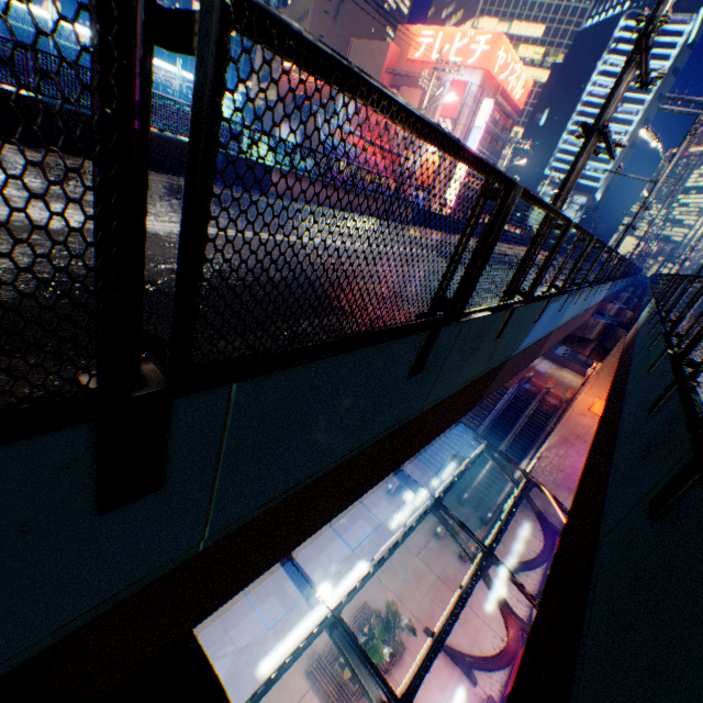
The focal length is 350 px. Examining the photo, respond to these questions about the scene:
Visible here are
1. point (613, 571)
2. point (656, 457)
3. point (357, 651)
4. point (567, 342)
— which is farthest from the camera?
point (567, 342)

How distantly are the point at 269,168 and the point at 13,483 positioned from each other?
60.9 ft

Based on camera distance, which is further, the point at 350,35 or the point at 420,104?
the point at 350,35

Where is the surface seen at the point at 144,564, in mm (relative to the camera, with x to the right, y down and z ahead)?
(-1102, 1131, 1871)

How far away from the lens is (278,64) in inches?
2813

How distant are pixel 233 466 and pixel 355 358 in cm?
101

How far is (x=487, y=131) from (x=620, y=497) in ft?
216

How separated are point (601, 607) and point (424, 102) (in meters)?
25.7

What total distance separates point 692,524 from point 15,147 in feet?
51.9

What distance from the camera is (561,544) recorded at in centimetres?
459

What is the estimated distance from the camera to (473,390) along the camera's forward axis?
642cm

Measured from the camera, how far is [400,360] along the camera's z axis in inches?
119

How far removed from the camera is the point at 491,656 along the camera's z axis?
15773 millimetres

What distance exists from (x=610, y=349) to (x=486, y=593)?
17.3 m

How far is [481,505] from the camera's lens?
26.9 metres

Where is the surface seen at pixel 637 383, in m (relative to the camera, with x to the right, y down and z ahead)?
(5.48, 0.62, 6.73)

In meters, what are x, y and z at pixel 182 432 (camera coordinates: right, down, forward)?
(-0.76, 0.36, 1.58)

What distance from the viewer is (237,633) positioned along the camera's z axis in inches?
611

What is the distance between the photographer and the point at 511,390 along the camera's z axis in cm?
3117

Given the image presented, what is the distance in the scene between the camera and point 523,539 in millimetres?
25203

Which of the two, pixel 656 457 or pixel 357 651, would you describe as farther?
pixel 357 651

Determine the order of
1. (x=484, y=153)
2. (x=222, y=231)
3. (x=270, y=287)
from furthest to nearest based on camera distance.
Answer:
(x=484, y=153) → (x=270, y=287) → (x=222, y=231)
